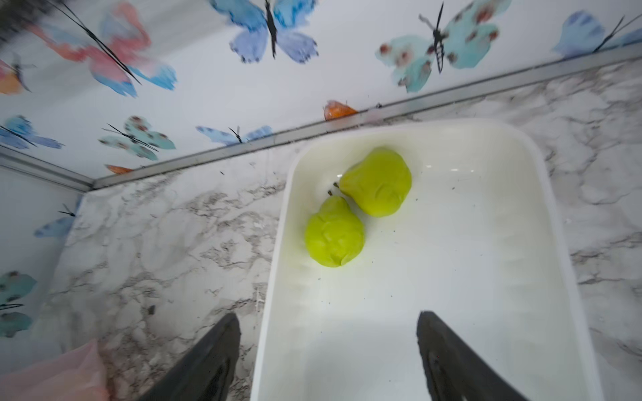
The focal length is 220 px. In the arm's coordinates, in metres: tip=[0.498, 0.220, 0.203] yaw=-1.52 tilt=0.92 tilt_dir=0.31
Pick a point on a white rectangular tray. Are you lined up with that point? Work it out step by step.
White rectangular tray: at (486, 278)
Where the gripper would land if lowered vertically: (376, 314)
Error right in the picture ≈ 0.116 m
Error up in the picture ≈ 0.034 m
Picture right, in the arm's axes = (cos(yaw), sin(yaw)) = (cos(-1.52), sin(-1.52)) = (0.051, -0.999)
Picture up, in the arm's axes = (-sin(yaw), cos(yaw)) = (0.999, 0.051)
Move = error right × picture right + error up × picture up = 0.116 × (0.051, -0.999) + 0.034 × (0.999, 0.051) = (0.040, -0.114) m
New position = tip + move = (0.498, 0.220) + (0.040, -0.114) = (0.538, 0.106) m
Distance to move = √(0.040² + (-0.114)²) = 0.121 m
Lined up (within 0.02 m)? 0.121 ≥ 0.02, so no
